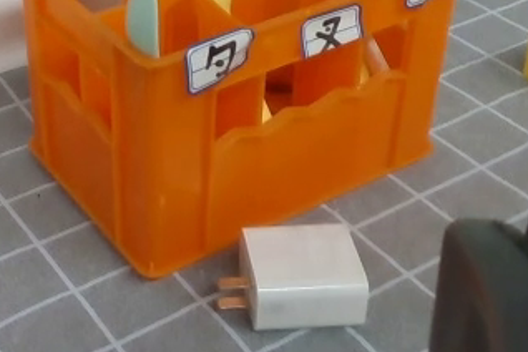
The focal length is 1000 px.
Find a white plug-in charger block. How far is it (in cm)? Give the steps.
Pixel: (303, 278)
Edges: (221, 280), (364, 273)
Apparent size = sqrt((364 - 221)^2 + (280 - 273)^2) = 143 px
Actual size: about 6.7 cm
Depth = focal length * actual size / apparent size = 1000 * 6.7 / 143 = 46.9 cm
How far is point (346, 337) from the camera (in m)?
0.48
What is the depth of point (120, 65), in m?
0.46
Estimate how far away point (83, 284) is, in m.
0.51
